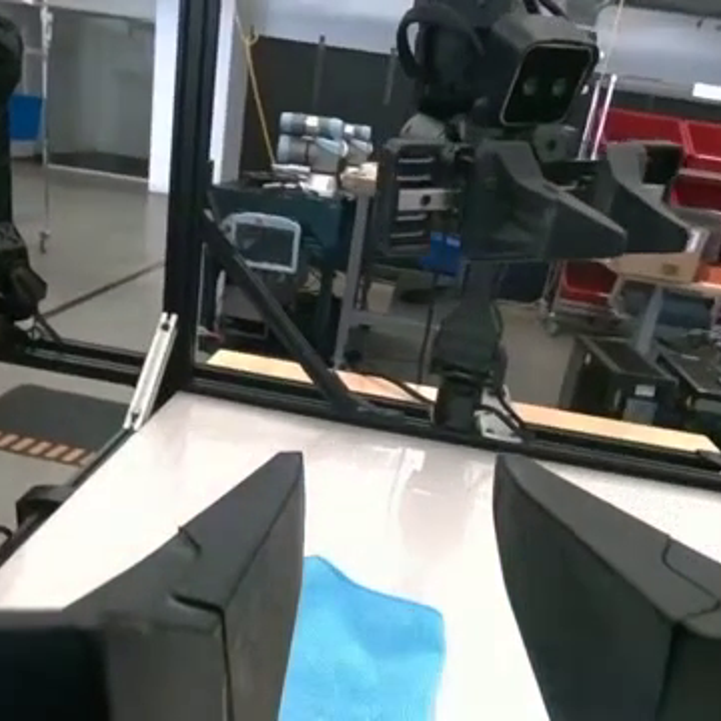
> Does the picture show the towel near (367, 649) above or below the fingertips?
below
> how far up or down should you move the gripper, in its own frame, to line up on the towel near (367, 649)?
0.30m down
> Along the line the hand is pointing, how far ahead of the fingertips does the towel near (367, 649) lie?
0.27m
